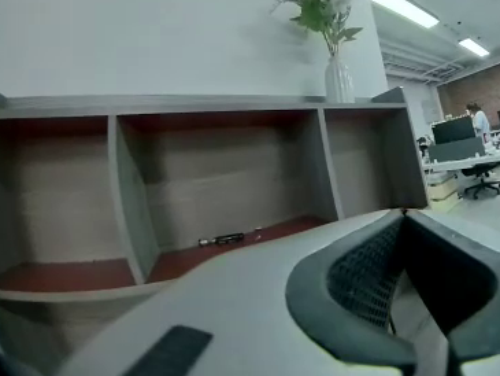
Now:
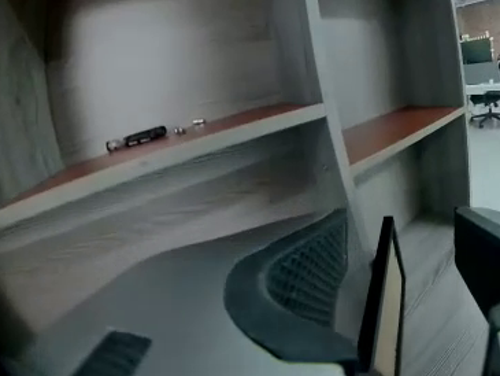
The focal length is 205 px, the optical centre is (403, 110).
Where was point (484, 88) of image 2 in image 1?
[472, 162]
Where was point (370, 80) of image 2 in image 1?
[362, 187]
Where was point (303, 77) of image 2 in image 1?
[325, 205]
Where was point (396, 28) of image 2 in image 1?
[378, 148]
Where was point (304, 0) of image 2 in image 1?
[327, 168]
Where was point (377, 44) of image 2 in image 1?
[365, 163]
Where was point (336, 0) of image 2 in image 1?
[337, 139]
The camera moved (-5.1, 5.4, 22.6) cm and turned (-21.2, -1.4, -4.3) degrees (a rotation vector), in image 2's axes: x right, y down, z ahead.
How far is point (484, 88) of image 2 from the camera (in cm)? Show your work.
Match in image 1: (472, 162)
Lens distortion: small
With the camera's turn undone = (472, 162) rotated by (21.2, 1.4, 4.3) degrees = (474, 90)
Shift in x = 474 − 484 = -10 px
Pixels from centre = 474 − 403 = 71 px
Depth = (focal length × move right − pixels from centre × move ahead) ÷ shift = (205 × (-5.1) − 71 × 22.6) ÷ (-10) = (-1045.5 − 1604.6) ÷ (-10) = -2650.1 ÷ (-10) = 265.0 cm
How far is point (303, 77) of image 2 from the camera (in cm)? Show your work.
Match in image 1: (325, 205)
Lens distortion: too large to triangulate
Depth by eye ≈ 19.1 cm
